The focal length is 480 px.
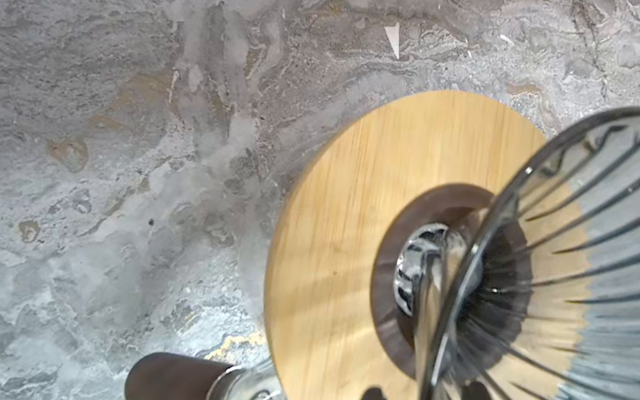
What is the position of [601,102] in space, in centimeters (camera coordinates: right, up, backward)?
(21.0, 6.6, -32.0)

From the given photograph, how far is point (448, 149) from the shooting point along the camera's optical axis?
154 millimetres

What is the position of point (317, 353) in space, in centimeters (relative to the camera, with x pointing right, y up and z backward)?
(0.1, -4.0, -14.7)

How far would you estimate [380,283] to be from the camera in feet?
0.491

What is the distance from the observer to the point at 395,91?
0.278 meters

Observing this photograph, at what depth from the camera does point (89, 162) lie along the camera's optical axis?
0.798ft

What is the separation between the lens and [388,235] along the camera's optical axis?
150mm

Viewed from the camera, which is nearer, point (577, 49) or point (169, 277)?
point (169, 277)

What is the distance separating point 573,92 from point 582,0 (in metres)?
0.067

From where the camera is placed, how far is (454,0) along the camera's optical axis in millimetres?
284

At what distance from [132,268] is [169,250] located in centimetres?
1.7

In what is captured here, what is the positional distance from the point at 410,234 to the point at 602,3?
0.287 metres

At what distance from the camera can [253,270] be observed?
26.5 cm

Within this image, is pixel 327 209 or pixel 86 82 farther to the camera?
pixel 86 82

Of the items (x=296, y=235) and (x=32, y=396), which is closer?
(x=296, y=235)

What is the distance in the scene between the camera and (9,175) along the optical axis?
0.777 ft

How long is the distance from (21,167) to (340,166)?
16.0 centimetres
